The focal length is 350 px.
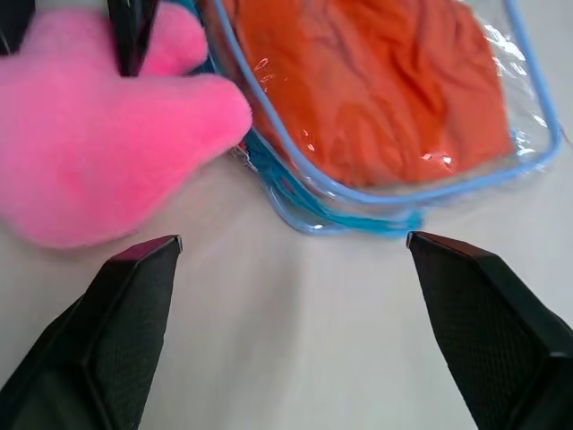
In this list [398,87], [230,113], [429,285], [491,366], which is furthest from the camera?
[398,87]

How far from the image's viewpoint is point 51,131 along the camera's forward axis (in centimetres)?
10.7

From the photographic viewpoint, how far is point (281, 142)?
0.494 feet

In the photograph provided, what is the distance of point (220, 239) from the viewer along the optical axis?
0.558ft

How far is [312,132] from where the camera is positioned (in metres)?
0.159

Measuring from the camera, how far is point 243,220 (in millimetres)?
176

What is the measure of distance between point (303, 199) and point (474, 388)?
0.351ft

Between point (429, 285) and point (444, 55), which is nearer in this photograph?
point (429, 285)

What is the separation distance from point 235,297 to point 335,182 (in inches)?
2.73

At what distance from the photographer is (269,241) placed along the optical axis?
0.175 meters

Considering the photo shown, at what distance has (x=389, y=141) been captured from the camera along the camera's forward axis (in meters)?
0.171

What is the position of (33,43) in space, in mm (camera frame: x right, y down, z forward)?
(-80, -56, 113)

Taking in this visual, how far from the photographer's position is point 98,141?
0.111 m

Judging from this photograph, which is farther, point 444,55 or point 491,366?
point 444,55

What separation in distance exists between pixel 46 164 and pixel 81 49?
0.040 meters

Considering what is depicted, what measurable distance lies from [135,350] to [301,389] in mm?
104

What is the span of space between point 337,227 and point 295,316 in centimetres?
4.8

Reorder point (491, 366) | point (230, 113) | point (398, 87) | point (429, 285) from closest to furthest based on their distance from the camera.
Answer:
point (491, 366)
point (429, 285)
point (230, 113)
point (398, 87)

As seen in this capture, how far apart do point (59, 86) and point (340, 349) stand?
0.151m

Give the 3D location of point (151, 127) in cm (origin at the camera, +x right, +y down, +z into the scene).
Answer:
(-4.2, -2.9, 11.4)

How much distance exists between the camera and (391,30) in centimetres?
19.1

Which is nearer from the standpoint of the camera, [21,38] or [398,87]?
[21,38]

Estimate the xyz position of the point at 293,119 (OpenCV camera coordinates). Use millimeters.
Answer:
(6, -43, 158)
